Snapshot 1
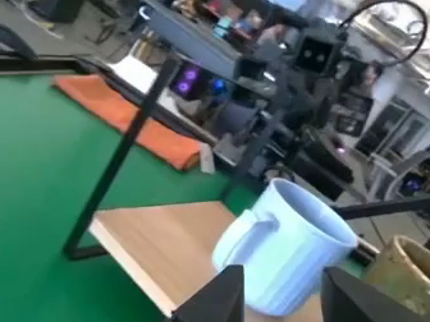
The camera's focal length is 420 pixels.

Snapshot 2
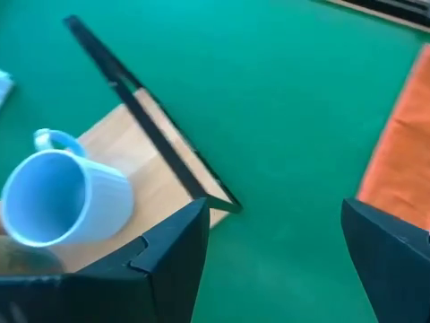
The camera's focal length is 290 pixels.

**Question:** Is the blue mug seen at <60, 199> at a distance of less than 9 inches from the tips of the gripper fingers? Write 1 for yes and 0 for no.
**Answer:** 0

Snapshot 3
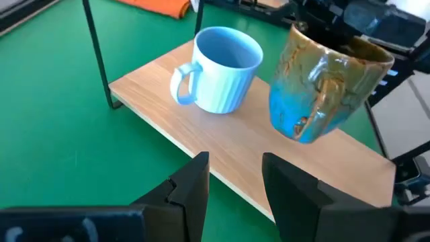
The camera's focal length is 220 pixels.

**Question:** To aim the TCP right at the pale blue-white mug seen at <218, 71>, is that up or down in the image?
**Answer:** Up

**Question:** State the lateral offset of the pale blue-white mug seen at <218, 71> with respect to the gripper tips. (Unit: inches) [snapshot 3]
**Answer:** Left 0.3 inches

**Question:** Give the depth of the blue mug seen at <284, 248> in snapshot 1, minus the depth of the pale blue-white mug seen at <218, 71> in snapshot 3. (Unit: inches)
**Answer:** 2.3 inches

